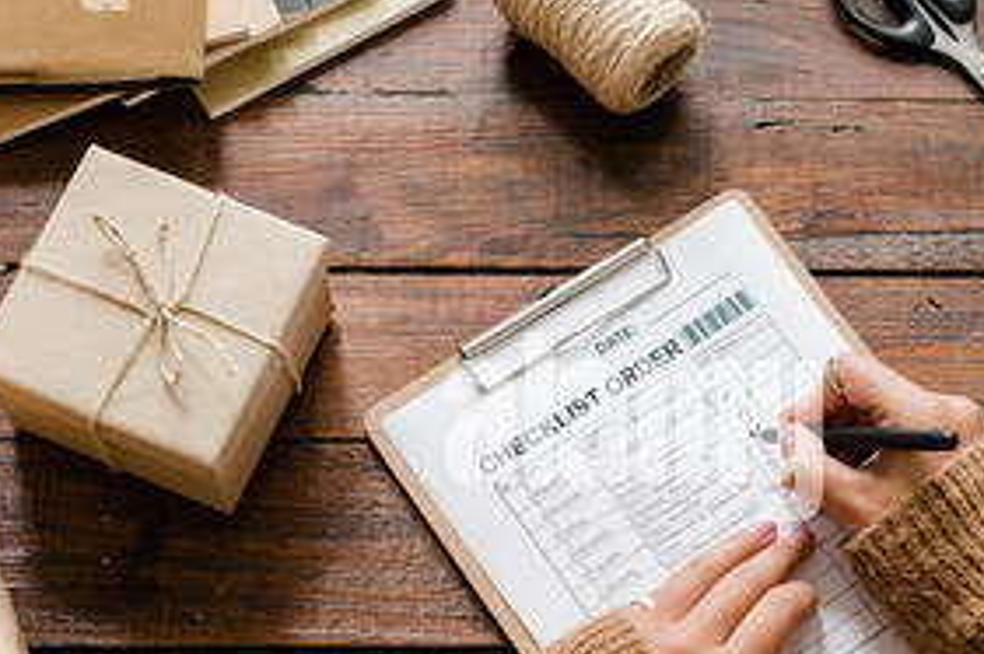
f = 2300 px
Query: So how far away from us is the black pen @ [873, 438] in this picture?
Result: about 100.3cm
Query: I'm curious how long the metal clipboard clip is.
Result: about 10.3cm
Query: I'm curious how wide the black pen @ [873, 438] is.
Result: about 0.9cm
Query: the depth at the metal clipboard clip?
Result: about 105.0cm
